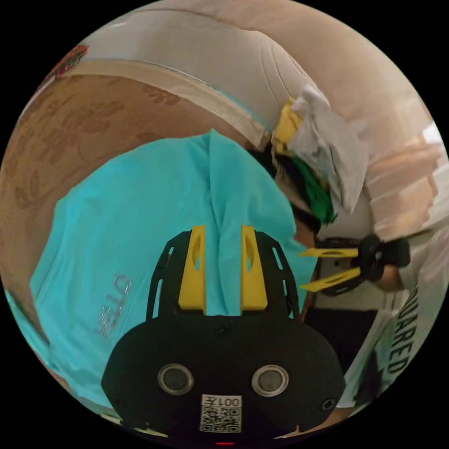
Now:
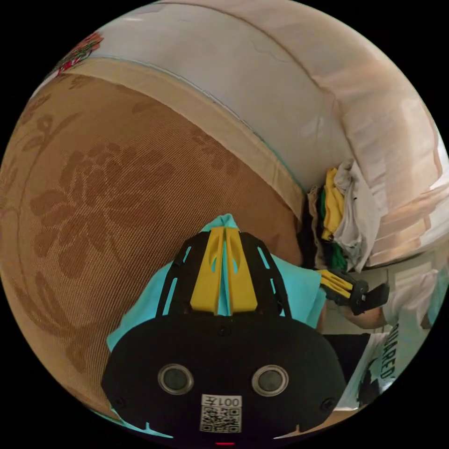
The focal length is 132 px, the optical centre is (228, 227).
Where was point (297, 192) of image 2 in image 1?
[257, 127]
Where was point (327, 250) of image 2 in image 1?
[298, 172]
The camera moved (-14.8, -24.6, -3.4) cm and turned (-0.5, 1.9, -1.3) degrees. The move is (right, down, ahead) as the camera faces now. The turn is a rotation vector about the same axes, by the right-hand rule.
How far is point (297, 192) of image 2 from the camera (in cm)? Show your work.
Same point in image 1: (257, 127)
Lens distortion: too large to triangulate
Depth by eye ≈ 43.6 cm
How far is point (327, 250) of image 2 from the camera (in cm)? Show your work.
Same point in image 1: (298, 172)
Lens distortion: too large to triangulate
Depth by eye ≈ 38.8 cm
